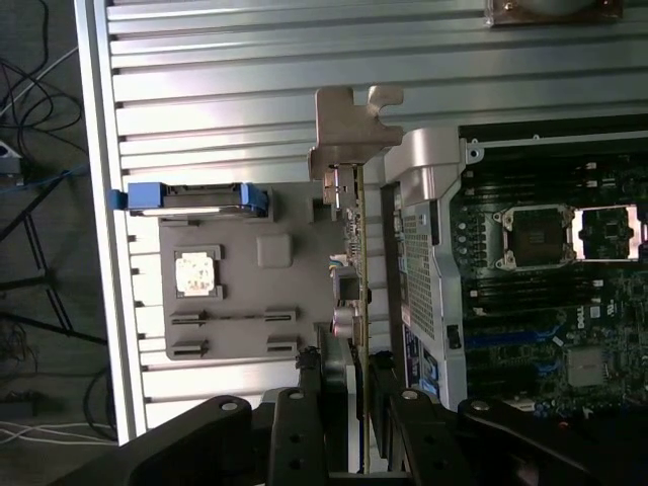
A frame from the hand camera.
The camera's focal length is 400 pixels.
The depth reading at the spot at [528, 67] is 48 centimeters.
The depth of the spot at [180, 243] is 47 centimeters.
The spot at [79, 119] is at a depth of 129 centimeters.
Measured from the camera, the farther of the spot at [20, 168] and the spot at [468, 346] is the spot at [20, 168].
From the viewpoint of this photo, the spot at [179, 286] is 46 centimeters away.
